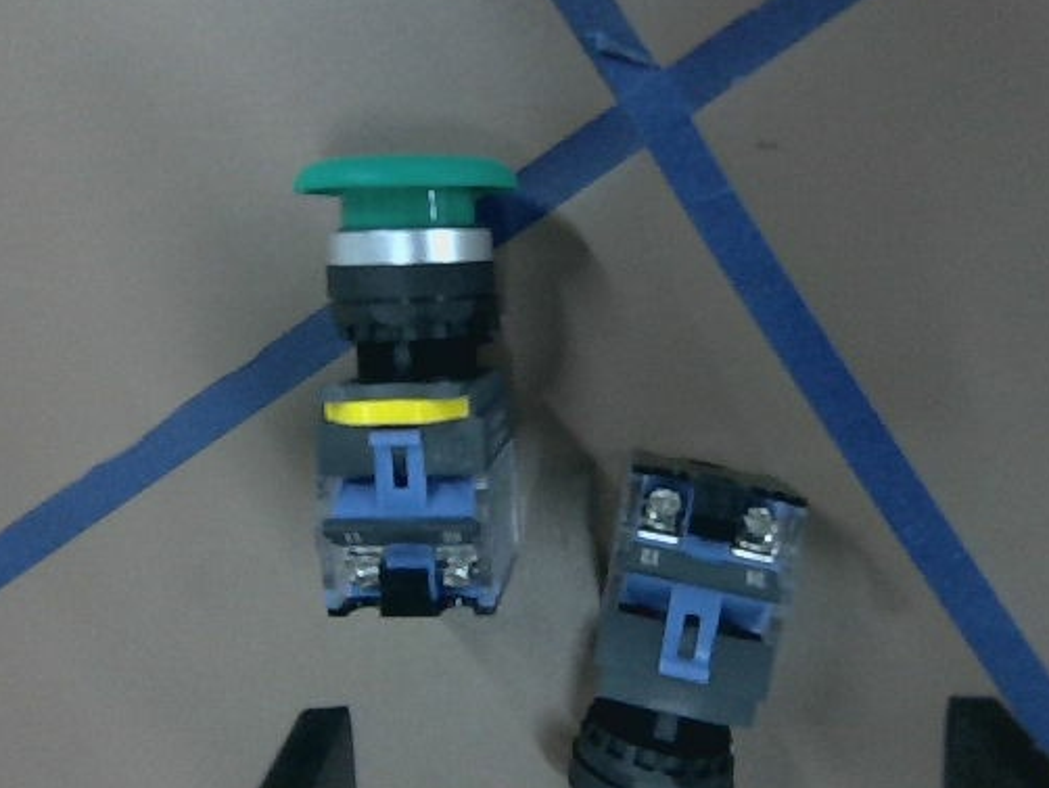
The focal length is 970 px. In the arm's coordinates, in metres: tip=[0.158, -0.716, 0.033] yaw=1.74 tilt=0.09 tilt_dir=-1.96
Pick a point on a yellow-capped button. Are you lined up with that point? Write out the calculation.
Yellow-capped button: at (680, 690)
Spot straight below the gripper: (641, 715)
Gap right in the picture ≈ 0.006 m
Gap up in the picture ≈ 0.007 m
Picture right, in the arm's axes = (cos(yaw), sin(yaw)) = (cos(1.74), sin(1.74)) = (-0.168, 0.986)
Picture up, in the arm's axes = (-sin(yaw), cos(yaw)) = (-0.986, -0.168)
Move = gap right × picture right + gap up × picture up = 0.006 × (-0.168, 0.986) + 0.007 × (-0.986, -0.168) = (-0.008, 0.005) m
New position = tip + move = (0.158, -0.716) + (-0.008, 0.005) = (0.150, -0.711) m
Distance to move = √((-0.008)² + 0.005²) = 0.009 m
Lined up (within 0.02 m)? 0.009 < 0.02, so yes
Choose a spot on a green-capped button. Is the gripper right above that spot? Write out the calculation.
Green-capped button: at (410, 414)
Spot straight below the gripper: (641, 715)
Gap right in the picture ≈ -0.037 m
Gap up in the picture ≈ 0.053 m
Picture right, in the arm's axes = (cos(yaw), sin(yaw)) = (cos(1.74), sin(1.74)) = (-0.168, 0.986)
Picture up, in the arm's axes = (-sin(yaw), cos(yaw)) = (-0.986, -0.168)
Move = gap right × picture right + gap up × picture up = -0.037 × (-0.168, 0.986) + 0.053 × (-0.986, -0.168) = (-0.046, -0.045) m
New position = tip + move = (0.158, -0.716) + (-0.046, -0.045) = (0.112, -0.761) m
Distance to move = √((-0.046)² + (-0.045)²) = 0.064 m
Lined up (within 0.02 m)? 0.064 ≥ 0.02, so no
